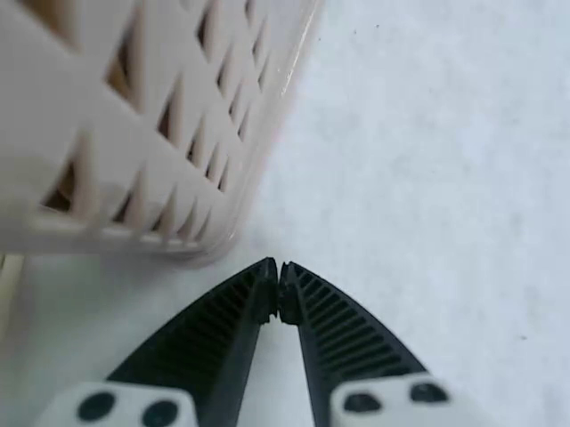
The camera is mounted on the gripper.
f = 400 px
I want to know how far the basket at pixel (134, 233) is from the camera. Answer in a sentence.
The camera is separated from the basket at pixel (134, 233) by 66 mm.
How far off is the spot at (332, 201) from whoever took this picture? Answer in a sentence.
The distance between the lens and the spot at (332, 201) is 136 mm.
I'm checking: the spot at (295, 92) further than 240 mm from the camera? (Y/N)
N
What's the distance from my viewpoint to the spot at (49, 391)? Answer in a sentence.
The distance from the camera to the spot at (49, 391) comes out to 128 mm.
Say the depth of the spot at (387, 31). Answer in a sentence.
The spot at (387, 31) appears at a camera distance of 143 mm.
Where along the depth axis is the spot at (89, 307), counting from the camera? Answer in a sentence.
The z-distance from the camera to the spot at (89, 307) is 131 mm.
